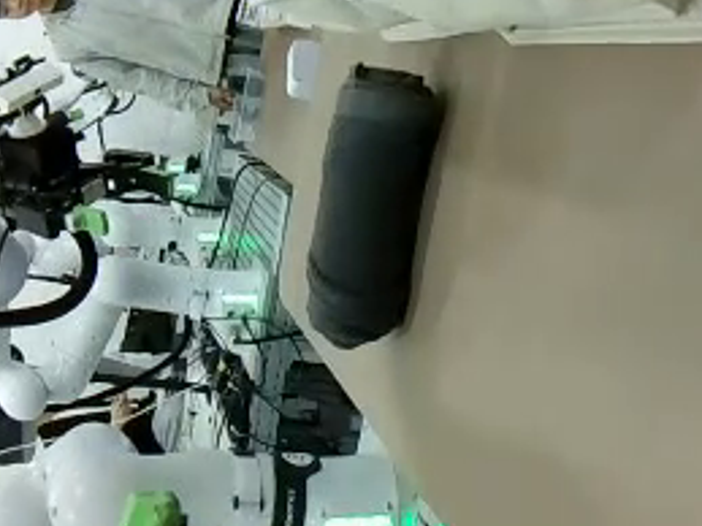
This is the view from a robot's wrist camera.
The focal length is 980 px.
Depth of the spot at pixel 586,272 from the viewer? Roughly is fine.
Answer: approx. 49 centimetres
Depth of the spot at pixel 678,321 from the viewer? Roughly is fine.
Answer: approx. 40 centimetres
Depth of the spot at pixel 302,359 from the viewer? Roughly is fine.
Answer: approx. 228 centimetres
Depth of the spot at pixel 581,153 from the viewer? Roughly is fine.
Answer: approx. 51 centimetres
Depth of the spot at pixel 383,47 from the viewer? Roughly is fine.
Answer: approx. 94 centimetres
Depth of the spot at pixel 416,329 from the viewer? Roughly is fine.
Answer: approx. 73 centimetres
